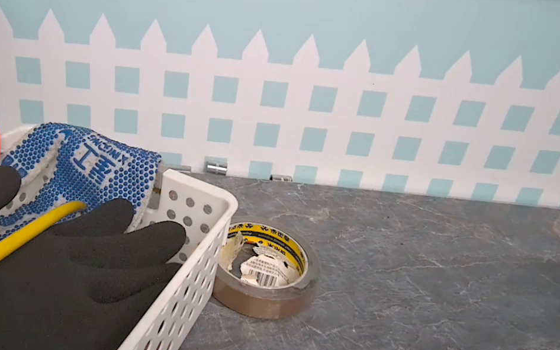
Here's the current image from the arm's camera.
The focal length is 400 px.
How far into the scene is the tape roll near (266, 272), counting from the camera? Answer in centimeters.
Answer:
Roughly 33.9 centimeters from the viewpoint.
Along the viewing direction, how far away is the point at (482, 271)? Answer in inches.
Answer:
About 17.2 inches from the camera.
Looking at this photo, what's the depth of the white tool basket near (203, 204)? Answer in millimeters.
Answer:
288 millimeters.
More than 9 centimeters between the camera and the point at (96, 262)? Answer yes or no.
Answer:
yes
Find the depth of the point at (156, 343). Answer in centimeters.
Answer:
About 21.1 centimeters from the camera.
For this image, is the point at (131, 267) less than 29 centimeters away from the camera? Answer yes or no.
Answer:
yes
